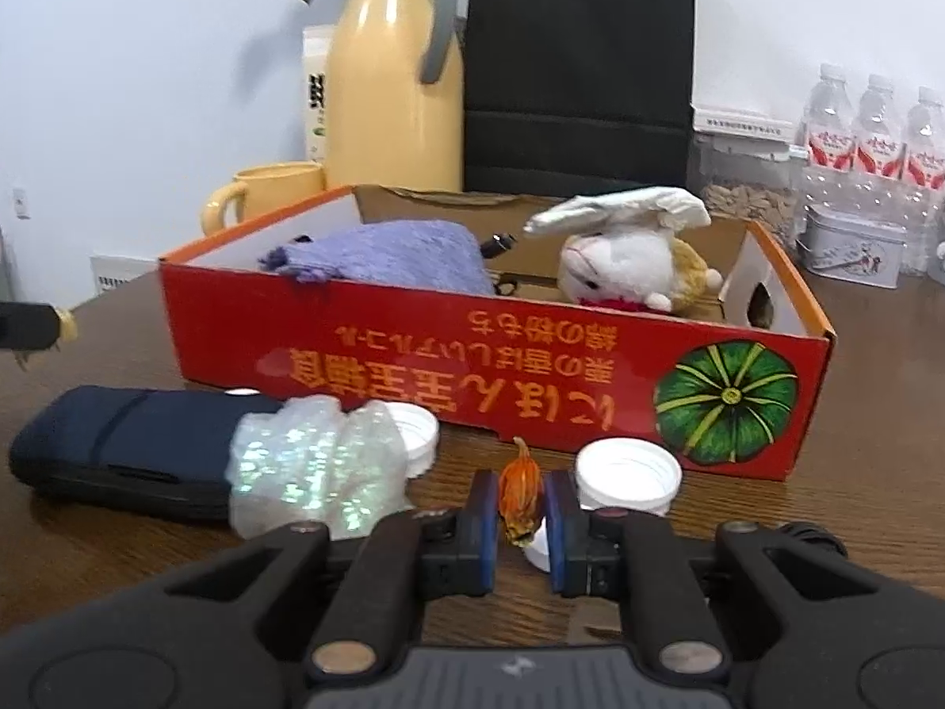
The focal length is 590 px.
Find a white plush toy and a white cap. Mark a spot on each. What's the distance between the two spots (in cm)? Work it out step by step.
White plush toy: pixel (630, 258), depth ≈ 31.0 cm
White cap: pixel (626, 476), depth ≈ 21.9 cm
Gap in the image plane ≈ 9.8 cm
Depth gap = 31.0 − 21.9 = 9.1 cm
Distance = √(gap in the image plane² + depth gap²) = √(9.8² + 9.1²) = 13.4 cm
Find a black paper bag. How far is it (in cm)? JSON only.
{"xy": [583, 59], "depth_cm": 56.6}
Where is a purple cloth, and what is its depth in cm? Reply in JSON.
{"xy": [392, 250], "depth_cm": 31.9}
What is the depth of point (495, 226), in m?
0.456
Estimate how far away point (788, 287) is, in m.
0.281
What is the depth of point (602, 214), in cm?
31.0
